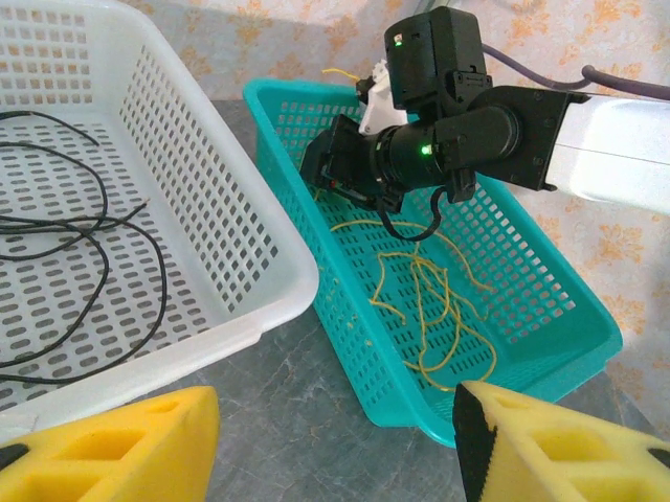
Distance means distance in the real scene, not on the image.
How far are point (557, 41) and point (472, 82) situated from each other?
1.002 ft

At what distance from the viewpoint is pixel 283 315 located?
241mm

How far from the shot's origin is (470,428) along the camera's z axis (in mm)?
82

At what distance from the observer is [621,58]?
0.462 metres

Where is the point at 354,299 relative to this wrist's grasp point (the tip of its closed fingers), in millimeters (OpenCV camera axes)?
(15, -3, 183)

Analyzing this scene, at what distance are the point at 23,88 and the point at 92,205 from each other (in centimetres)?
13.0

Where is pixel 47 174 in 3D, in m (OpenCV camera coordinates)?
(-0.241, -0.067, 0.349)

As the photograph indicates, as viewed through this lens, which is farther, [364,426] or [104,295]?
[364,426]

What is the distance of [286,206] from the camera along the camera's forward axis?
334mm

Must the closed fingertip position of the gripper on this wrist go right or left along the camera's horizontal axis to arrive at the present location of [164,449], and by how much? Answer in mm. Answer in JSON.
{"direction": "left", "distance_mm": 29}

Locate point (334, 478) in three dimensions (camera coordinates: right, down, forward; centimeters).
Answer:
(0.3, 16.5, 29.8)

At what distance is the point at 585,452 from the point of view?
2.68 inches

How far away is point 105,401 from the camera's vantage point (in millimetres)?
177

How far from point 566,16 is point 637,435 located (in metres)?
0.578

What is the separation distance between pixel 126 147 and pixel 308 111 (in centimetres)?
18.4

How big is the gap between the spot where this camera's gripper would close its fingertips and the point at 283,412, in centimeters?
23.9

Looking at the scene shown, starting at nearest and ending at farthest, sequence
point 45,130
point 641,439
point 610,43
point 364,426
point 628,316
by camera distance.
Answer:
point 641,439 < point 364,426 < point 45,130 < point 610,43 < point 628,316

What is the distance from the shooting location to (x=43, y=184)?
34.0 centimetres

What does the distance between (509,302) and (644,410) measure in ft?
0.897

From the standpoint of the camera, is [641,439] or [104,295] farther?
[104,295]

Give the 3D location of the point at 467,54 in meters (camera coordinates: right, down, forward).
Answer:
(0.099, -0.142, 0.294)

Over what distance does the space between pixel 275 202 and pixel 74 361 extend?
17.1 cm

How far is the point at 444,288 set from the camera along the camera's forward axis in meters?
0.464

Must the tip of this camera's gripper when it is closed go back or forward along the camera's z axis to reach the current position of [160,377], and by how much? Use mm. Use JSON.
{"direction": "forward", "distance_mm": 99}

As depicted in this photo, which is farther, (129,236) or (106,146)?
(106,146)

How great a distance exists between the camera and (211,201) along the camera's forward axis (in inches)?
12.96

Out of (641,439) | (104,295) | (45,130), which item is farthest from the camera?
(45,130)
